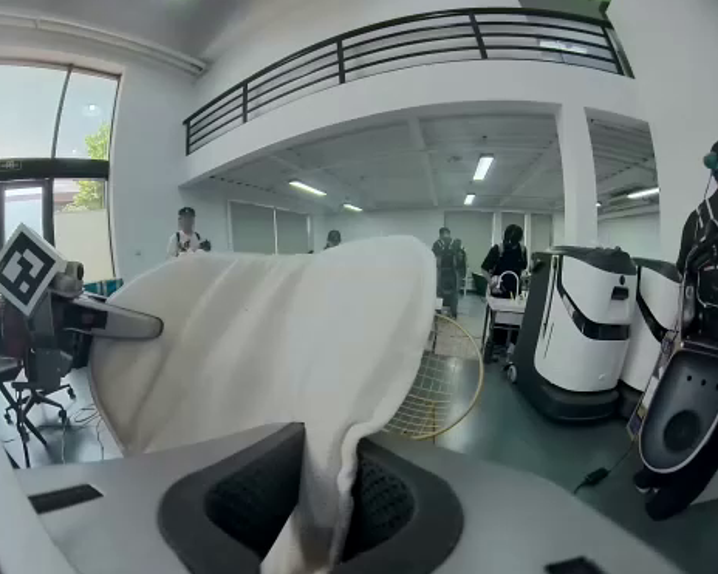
Input: Which is nearer to the camera, would you say: the spot at (223,245) or the spot at (124,229)? Tell me briefly.
Output: Should be the spot at (124,229).
Input: Please report the distance between the lens and the spot at (234,164). In m, please. Round it. Answer in a sentence.
Output: I'd say 3.0 metres.
Input: please estimate depth for the spot at (355,101)
In m, please. Round it. Tell me briefly.
Output: About 2.1 metres.
Input: Depth of the spot at (232,203) from the viewer (m)? Round it. Tell me briefly.
Output: Looks like 4.6 metres.
Input: Say which is more distant from the camera: the spot at (478,338) or the spot at (246,135). Tell me briefly.
Output: Farther: the spot at (478,338)
